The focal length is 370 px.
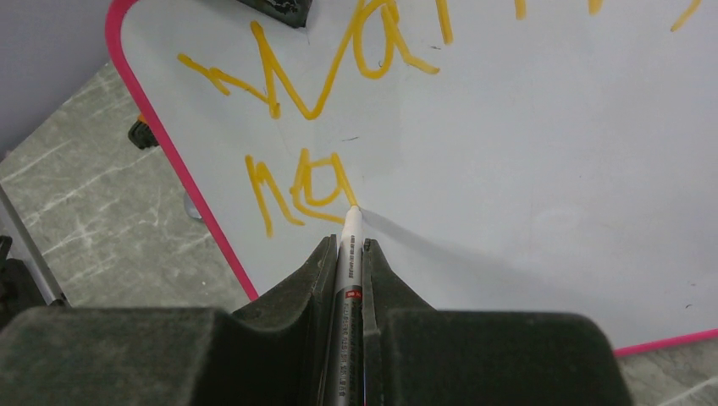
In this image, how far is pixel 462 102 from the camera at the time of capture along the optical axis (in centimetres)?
16.6

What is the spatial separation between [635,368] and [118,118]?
1.897ft

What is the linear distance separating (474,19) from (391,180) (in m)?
0.079

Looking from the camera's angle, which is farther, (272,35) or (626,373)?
(272,35)

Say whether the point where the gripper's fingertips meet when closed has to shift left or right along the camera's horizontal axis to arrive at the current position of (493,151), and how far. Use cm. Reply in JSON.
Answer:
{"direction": "right", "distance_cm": 6.7}

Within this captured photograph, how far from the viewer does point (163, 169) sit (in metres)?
0.409

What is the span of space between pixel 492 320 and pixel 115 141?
52.1cm

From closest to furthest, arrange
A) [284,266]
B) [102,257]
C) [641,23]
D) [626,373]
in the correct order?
1. [626,373]
2. [641,23]
3. [284,266]
4. [102,257]

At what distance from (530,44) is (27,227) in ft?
1.796

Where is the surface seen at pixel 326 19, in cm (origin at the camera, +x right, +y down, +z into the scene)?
(-1.6, -7.5, 15.1)

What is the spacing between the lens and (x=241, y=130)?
0.173 metres

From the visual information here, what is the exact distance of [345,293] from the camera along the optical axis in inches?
4.47

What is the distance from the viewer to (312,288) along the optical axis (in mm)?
92

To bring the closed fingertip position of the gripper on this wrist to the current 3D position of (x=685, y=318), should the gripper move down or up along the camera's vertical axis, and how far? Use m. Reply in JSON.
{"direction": "down", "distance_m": 0.054}

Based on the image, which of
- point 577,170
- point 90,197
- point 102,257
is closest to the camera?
point 577,170

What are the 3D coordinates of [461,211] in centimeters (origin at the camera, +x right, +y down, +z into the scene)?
(4.9, 0.5, 19.0)

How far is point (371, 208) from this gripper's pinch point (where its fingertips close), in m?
0.044

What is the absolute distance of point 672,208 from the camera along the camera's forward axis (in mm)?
190

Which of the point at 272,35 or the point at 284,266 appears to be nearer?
the point at 272,35

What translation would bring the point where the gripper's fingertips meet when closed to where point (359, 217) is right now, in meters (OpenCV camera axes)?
(0.003, -0.011, 0.024)

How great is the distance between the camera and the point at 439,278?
20.9 centimetres

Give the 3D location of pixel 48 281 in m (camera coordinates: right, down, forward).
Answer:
(-0.342, 0.086, 0.392)

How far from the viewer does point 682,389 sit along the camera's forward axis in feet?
0.798

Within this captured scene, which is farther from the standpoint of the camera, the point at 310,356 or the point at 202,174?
the point at 202,174

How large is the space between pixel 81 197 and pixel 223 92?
0.372 metres

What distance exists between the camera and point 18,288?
0.385 metres
